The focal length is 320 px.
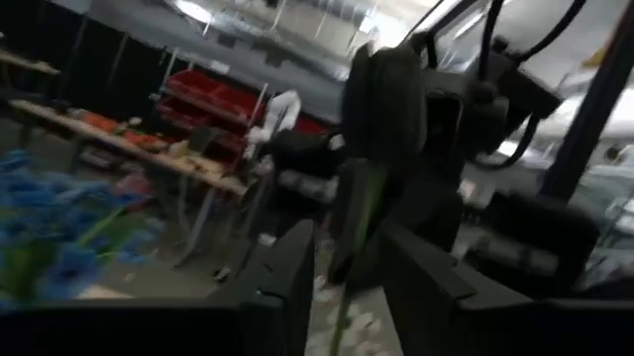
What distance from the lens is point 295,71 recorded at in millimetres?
4492

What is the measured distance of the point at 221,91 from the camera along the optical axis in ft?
12.205

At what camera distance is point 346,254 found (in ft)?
0.476

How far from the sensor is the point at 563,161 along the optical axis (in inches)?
19.46

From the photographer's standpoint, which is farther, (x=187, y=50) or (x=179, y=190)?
(x=187, y=50)

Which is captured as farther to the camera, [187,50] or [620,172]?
[187,50]

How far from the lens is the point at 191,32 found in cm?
445.5

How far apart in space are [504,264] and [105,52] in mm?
5285

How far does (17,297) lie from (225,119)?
3.645m

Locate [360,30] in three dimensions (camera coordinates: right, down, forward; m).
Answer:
(0.493, -1.823, 3.854)

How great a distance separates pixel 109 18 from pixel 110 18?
0.013 metres

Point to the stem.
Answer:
(346, 296)

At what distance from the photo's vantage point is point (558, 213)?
176 millimetres

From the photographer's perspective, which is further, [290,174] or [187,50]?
[187,50]

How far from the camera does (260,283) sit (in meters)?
0.064

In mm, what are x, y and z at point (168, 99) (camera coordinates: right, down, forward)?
(-1709, -930, 3629)

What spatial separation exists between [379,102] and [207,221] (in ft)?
10.164

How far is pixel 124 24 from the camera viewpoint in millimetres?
4354
